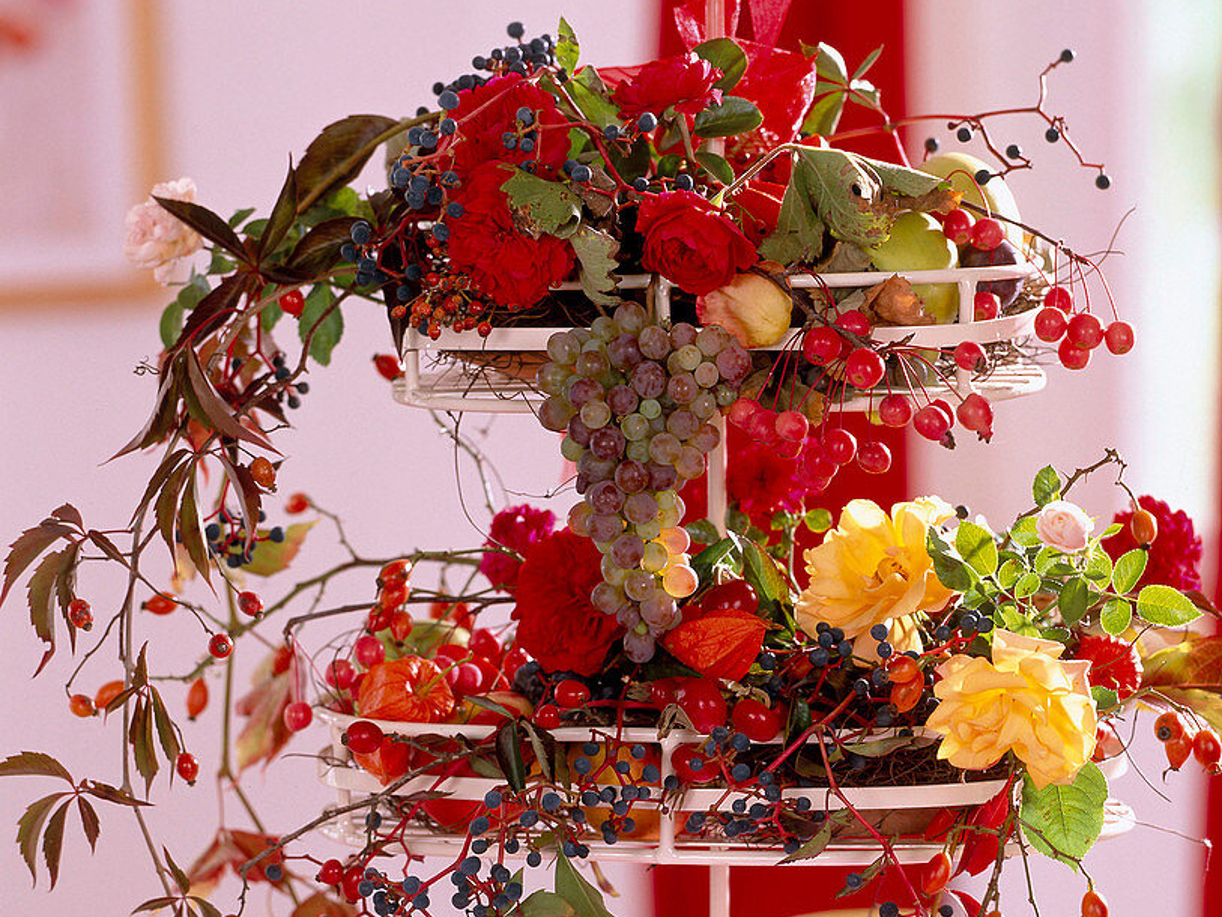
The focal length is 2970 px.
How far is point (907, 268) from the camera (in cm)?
123.4
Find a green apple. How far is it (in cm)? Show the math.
Position in the image: (922, 256)
Edge pixels: (898, 218), (955, 319)
Size in the image = √((955 - 898)² + (319 - 218)²) = 116 px
True size ≈ 4.8 cm
Depth = focal length · true size / size in the image = 2970 · 4.8 / 116 = 122.9 cm
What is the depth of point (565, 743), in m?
1.242
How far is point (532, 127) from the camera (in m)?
1.226
